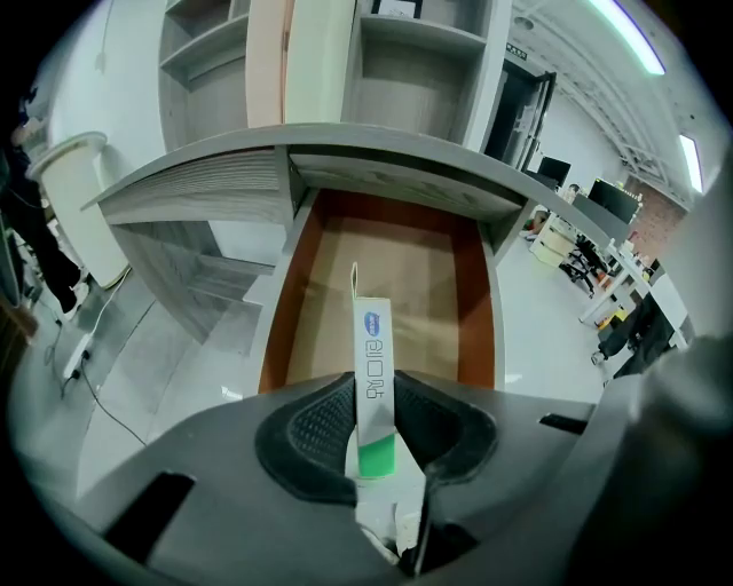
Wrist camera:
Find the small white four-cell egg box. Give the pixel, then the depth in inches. I'd need a view that shows the small white four-cell egg box, and this one doesn't.
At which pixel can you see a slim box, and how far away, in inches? (x=372, y=342), 3.6 inches
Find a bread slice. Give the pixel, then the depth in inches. I can't find the bread slice in this picture.
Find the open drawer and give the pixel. (x=474, y=301)
